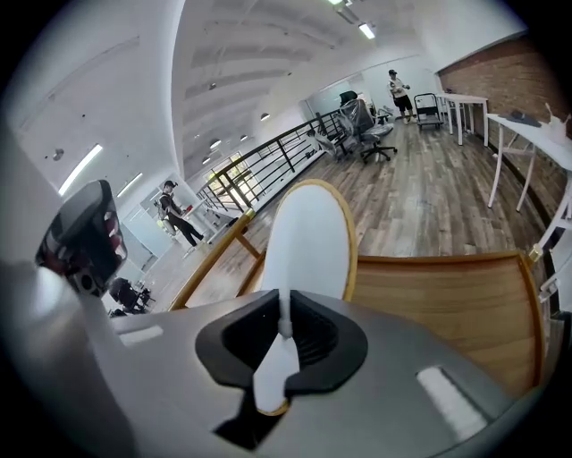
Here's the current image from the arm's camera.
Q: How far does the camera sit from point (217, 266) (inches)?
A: Roughly 73.5 inches from the viewpoint.
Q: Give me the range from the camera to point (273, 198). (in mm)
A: I'd say 2700 millimeters.
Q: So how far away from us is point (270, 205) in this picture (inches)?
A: The depth is 100.3 inches.
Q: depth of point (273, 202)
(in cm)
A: Its depth is about 257.0 centimeters.
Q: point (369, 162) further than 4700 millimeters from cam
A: No
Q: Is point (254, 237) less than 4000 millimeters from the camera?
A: Yes
